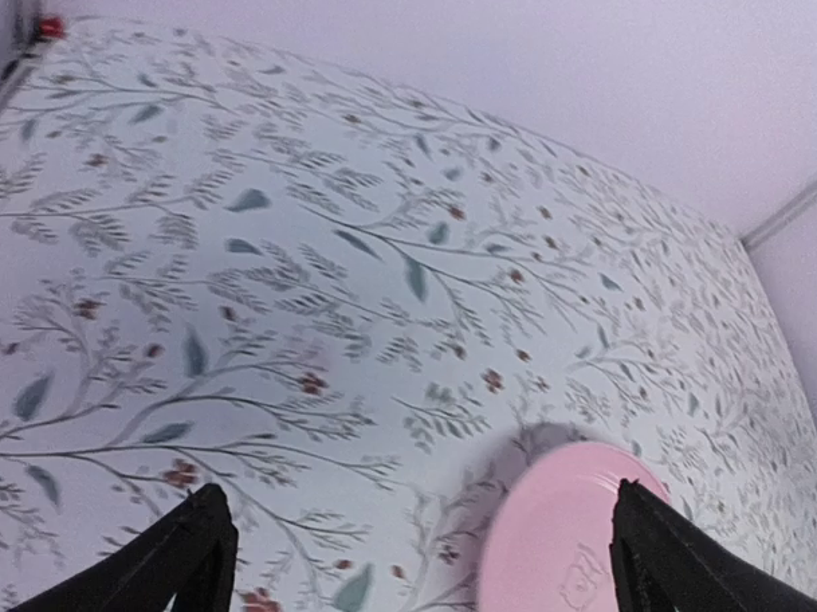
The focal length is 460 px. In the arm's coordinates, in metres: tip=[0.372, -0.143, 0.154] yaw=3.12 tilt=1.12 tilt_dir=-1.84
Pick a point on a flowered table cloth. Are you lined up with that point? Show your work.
Flowered table cloth: pixel (310, 286)
Where the gripper would land if lowered vertically: (289, 536)
Error right in the picture ≈ -0.005 m, after correcting for the viewing angle (in raw pixels, the point is right of the landing spot)
Error up in the picture ≈ 0.152 m
Picture right, in the arm's axes = (cos(yaw), sin(yaw)) = (cos(3.12), sin(3.12)) = (-1.000, 0.022)
Picture up, in the arm's axes = (-sin(yaw), cos(yaw)) = (-0.022, -1.000)
Move = error right * picture right + error up * picture up = -0.005 * (-1.000, 0.022) + 0.152 * (-0.022, -1.000) = (0.002, -0.152) m
New position = tip + move = (0.372, -0.143) + (0.002, -0.152) = (0.374, -0.295) m
Distance to move = sqrt(0.002^2 + (-0.152)^2) = 0.152 m
Lined up (within 0.02 m)? 0.152 >= 0.02, so no
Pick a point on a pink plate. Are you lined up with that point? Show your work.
Pink plate: pixel (546, 561)
Where the gripper would land if lowered vertically: (289, 536)
Error right in the picture ≈ 0.161 m
Error up in the picture ≈ -0.014 m
Picture right, in the arm's axes = (cos(yaw), sin(yaw)) = (cos(3.12), sin(3.12)) = (-1.000, 0.022)
Picture up, in the arm's axes = (-sin(yaw), cos(yaw)) = (-0.022, -1.000)
Move = error right * picture right + error up * picture up = 0.161 * (-1.000, 0.022) + (-0.014) * (-0.022, -1.000) = (-0.161, 0.018) m
New position = tip + move = (0.372, -0.143) + (-0.161, 0.018) = (0.211, -0.125) m
Distance to move = sqrt((-0.161)^2 + 0.018^2) = 0.162 m
Lined up (within 0.02 m)? 0.162 >= 0.02, so no
